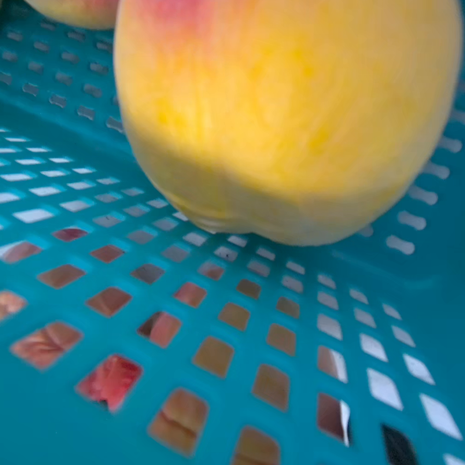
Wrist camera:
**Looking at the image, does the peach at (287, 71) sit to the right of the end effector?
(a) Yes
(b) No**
a

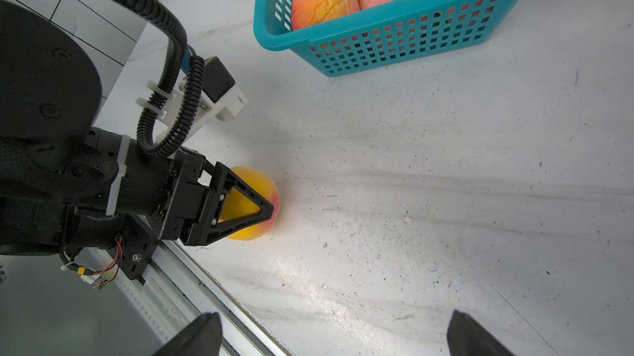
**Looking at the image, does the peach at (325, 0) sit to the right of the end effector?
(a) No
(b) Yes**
a

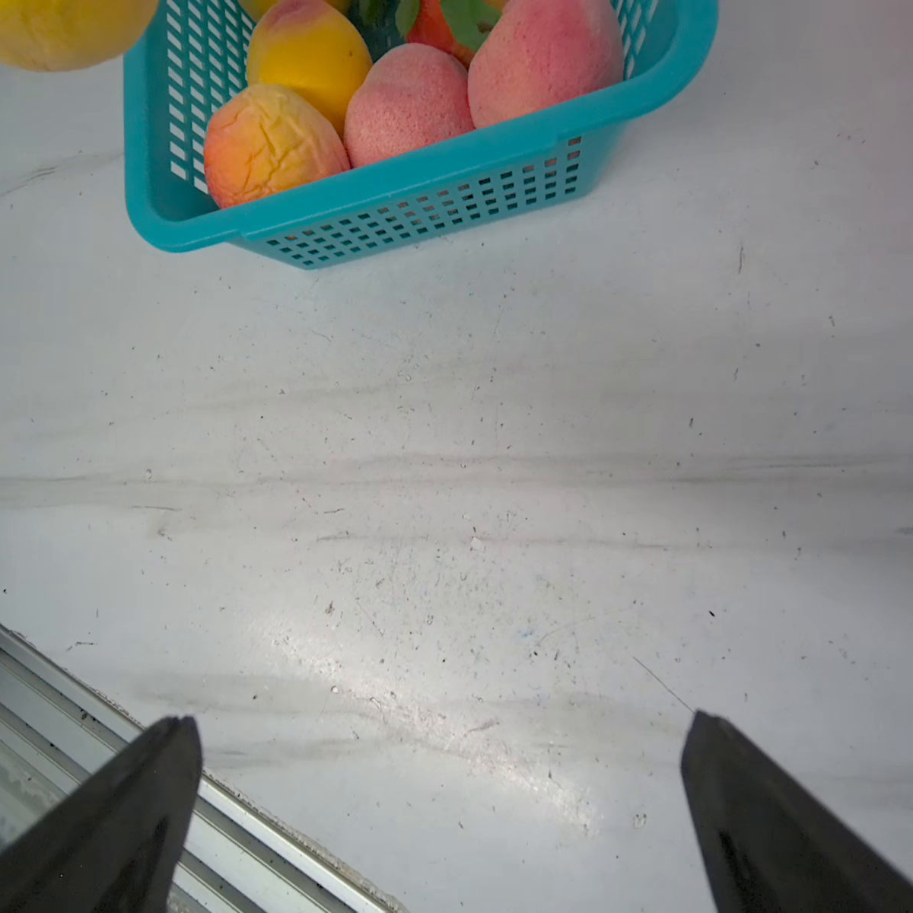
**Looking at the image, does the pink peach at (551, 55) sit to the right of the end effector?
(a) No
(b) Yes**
b

